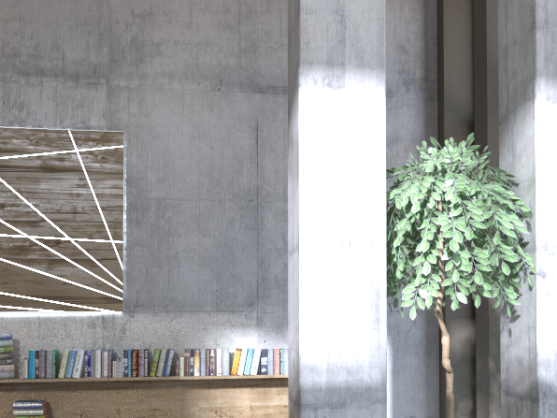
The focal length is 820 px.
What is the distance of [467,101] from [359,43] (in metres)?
3.66

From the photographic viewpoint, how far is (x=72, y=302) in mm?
6890

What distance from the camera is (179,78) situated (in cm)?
726

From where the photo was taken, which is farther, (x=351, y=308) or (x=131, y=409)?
(x=131, y=409)

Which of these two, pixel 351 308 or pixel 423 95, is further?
pixel 423 95

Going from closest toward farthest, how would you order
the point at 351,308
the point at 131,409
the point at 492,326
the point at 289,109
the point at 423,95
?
the point at 351,308 → the point at 289,109 → the point at 492,326 → the point at 131,409 → the point at 423,95

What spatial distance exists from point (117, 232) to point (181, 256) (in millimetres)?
564

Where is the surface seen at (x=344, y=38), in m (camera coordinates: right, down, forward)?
(0.31, -0.78, 3.88)

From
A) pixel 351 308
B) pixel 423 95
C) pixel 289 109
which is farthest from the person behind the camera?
pixel 423 95

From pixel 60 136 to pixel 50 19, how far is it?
38.7 inches

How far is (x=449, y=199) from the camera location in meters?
3.73

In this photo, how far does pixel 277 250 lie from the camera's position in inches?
282

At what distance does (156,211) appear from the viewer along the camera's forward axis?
709cm

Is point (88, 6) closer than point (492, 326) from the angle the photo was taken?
No

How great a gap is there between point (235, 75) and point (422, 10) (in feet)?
5.95

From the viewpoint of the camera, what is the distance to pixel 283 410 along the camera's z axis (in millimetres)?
6970

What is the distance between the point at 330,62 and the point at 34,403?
4101 millimetres

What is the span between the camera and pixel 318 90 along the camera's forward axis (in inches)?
151

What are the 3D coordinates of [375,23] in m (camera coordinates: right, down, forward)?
(0.45, -0.86, 3.90)

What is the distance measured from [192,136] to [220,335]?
5.64 feet

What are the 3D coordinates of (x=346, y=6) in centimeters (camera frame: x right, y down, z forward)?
(32, -93, 390)

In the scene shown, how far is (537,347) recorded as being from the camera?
3784 millimetres

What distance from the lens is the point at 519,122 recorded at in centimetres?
413
